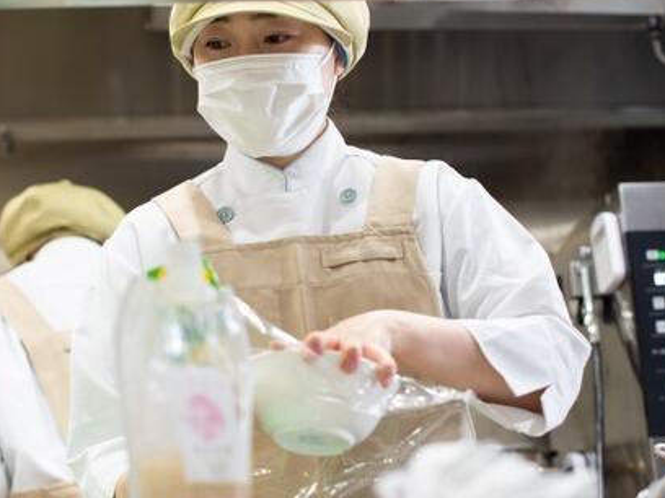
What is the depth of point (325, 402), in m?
1.107
